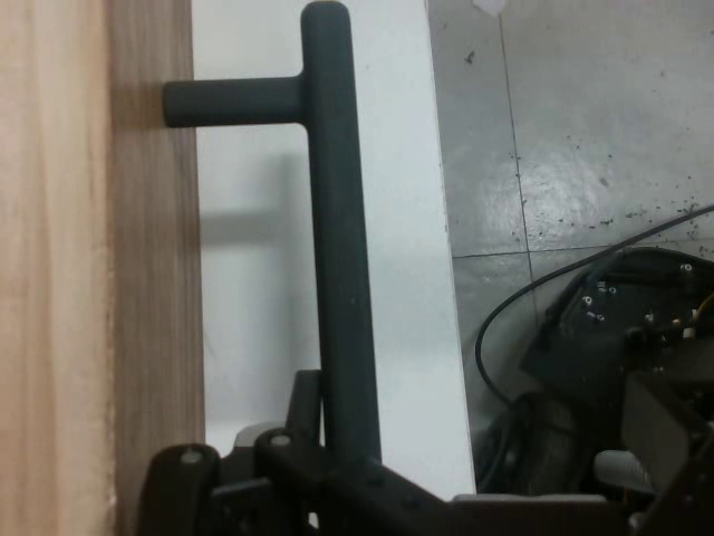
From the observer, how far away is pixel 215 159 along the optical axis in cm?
26.7

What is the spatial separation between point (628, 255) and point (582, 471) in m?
0.222

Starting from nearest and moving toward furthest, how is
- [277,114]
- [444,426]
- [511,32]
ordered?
1. [277,114]
2. [444,426]
3. [511,32]

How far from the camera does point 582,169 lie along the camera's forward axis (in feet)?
2.922

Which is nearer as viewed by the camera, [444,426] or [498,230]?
[444,426]

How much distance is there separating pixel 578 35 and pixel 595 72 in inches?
2.23

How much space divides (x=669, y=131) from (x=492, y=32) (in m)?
0.270

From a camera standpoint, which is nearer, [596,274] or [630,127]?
[596,274]

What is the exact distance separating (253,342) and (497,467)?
49.3cm

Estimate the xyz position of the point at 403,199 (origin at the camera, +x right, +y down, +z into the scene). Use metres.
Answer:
(0.018, -0.027, 0.269)

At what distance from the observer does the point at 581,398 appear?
689 mm

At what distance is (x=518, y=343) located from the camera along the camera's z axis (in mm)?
845

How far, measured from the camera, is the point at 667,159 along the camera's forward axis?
0.898 metres

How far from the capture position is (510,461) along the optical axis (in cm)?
67.6

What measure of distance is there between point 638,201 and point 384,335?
0.730 metres

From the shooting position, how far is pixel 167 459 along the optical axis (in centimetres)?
11.8

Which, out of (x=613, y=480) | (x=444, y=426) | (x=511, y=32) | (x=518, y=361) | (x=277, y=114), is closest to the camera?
(x=277, y=114)

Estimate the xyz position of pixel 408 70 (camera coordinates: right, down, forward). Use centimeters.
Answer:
(2.1, -8.1, 27.8)

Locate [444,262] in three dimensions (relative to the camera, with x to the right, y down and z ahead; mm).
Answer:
(34, -2, 265)

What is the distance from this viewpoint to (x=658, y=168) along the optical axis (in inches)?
35.27

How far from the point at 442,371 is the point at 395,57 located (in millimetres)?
129

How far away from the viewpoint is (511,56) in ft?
2.998

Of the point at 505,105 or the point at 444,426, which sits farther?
the point at 505,105
